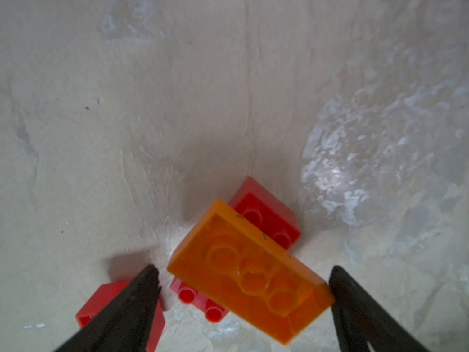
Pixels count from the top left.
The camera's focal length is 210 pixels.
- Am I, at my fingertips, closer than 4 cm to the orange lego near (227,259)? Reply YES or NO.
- YES
